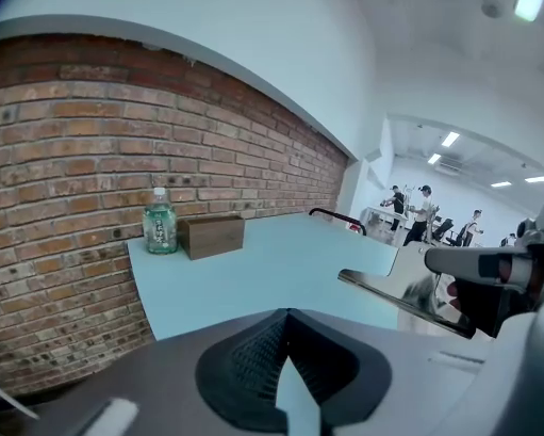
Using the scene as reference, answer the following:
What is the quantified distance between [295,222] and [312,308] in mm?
709

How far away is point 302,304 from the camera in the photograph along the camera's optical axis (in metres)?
0.349

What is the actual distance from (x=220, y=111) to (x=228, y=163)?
0.744ft

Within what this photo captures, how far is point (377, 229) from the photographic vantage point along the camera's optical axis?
14.720 ft

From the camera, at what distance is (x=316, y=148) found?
3.992 feet

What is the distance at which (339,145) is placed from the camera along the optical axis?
1319 mm

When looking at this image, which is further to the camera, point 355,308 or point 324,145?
point 324,145

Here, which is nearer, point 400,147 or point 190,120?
point 190,120

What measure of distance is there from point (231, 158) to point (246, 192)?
0.196m

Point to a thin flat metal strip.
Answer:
(398,294)

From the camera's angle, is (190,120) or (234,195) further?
(234,195)

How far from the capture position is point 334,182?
67.49 inches

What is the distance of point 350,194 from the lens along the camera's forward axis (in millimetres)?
1861

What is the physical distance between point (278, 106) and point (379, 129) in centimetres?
148.0

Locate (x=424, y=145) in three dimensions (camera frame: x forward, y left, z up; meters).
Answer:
(3.644, -4.775, 2.432)

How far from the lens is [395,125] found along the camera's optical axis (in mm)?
3317

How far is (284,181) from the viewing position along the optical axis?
104.9cm

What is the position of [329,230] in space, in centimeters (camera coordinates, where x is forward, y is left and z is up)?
(96.8, -36.2, -7.9)
